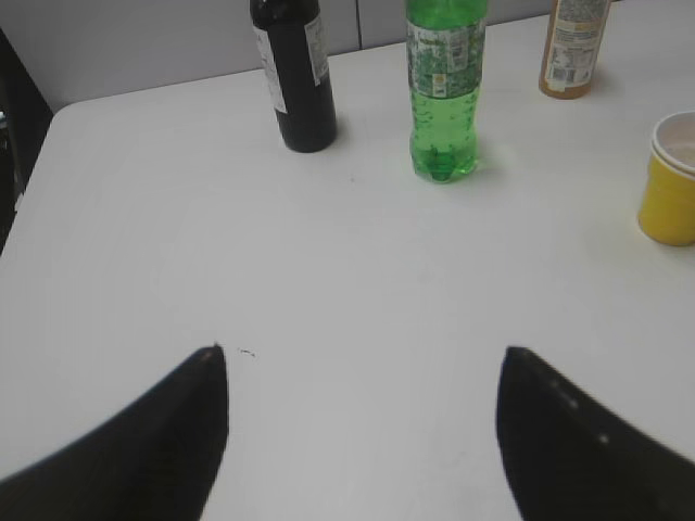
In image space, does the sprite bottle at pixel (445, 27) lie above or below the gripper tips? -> Above
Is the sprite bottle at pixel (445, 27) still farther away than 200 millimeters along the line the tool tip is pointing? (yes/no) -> Yes
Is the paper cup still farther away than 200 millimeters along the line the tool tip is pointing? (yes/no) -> Yes
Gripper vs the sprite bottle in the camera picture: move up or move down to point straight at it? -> up
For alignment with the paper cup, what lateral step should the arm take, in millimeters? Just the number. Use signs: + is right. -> 227
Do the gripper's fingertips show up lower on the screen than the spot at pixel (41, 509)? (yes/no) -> No
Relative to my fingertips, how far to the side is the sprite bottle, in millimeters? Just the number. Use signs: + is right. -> 63
